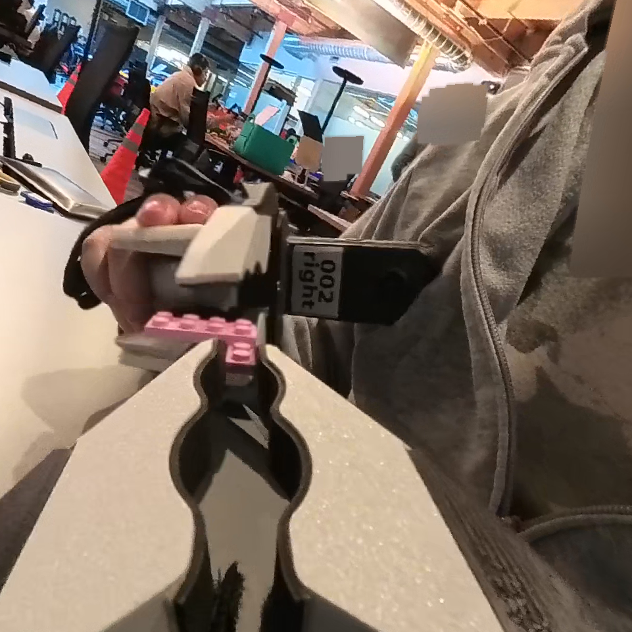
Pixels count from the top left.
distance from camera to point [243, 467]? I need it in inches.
approximately 12.2 in
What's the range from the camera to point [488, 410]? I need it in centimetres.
approximately 24.3 cm
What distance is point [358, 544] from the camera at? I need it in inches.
approximately 2.9 in
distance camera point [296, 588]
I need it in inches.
approximately 2.6 in
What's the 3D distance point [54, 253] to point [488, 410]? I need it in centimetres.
approximately 43.2 cm
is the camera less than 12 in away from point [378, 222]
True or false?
false
